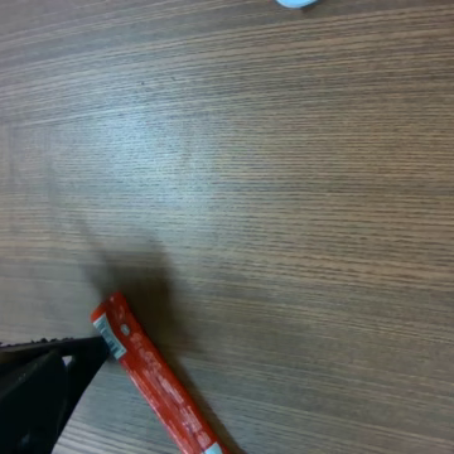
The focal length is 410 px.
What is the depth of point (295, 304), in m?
0.248
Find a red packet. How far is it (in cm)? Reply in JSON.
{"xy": [131, 346], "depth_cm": 27.9}
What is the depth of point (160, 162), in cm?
27.4
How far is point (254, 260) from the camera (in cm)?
25.5
